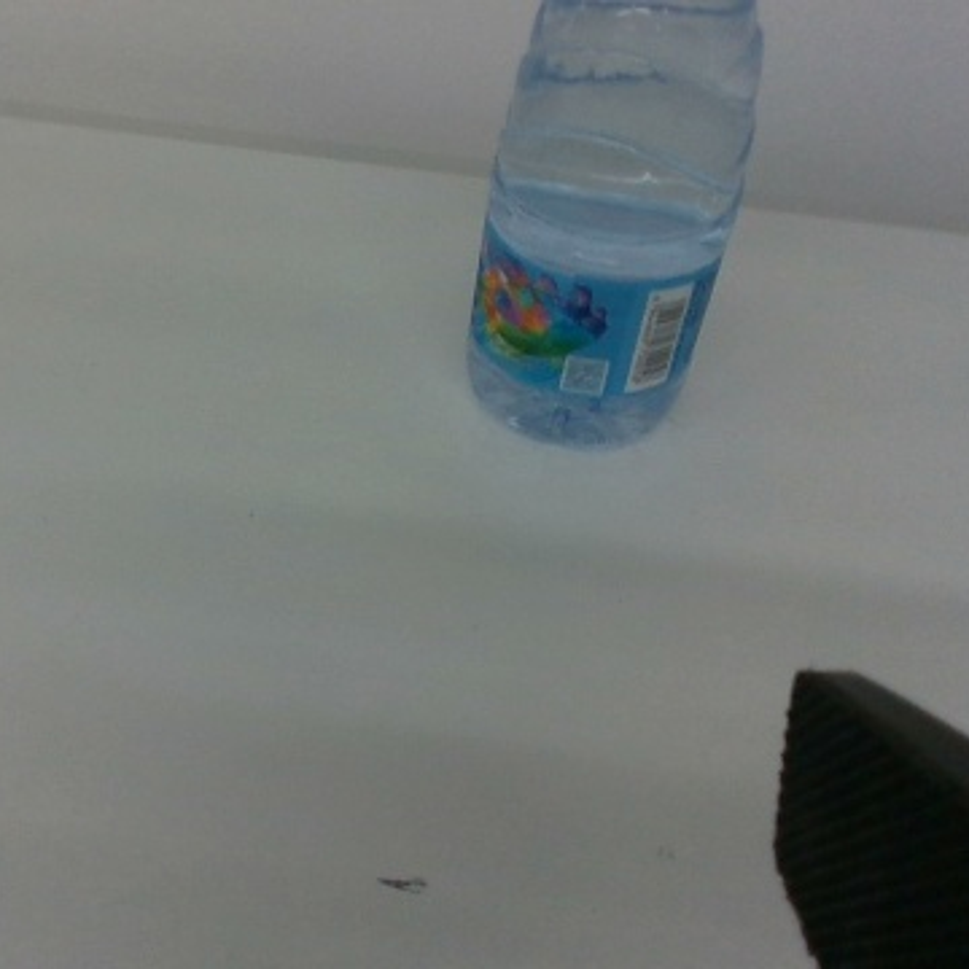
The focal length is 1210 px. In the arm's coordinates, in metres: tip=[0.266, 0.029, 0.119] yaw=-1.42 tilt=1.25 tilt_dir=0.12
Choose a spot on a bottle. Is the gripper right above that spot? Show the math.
Bottle: at (617, 227)
Spot straight below the gripper: below the picture
Gap right in the picture ≈ 0.077 m
Gap up in the picture ≈ 0.234 m
Picture right, in the arm's axes = (cos(yaw), sin(yaw)) = (cos(-1.42), sin(-1.42)) = (0.150, -0.989)
Picture up, in the arm's axes = (-sin(yaw), cos(yaw)) = (0.989, 0.150)
Move = gap right * picture right + gap up * picture up = 0.077 * (0.150, -0.989) + 0.234 * (0.989, 0.150) = (0.243, -0.041) m
Target = tip + move = (0.266, 0.029) + (0.243, -0.041) = (0.509, -0.012) m
Length of the move = sqrt(0.243^2 + (-0.041)^2) = 0.246 m
Lined up (within 0.02 m)? 0.246 >= 0.02, so no
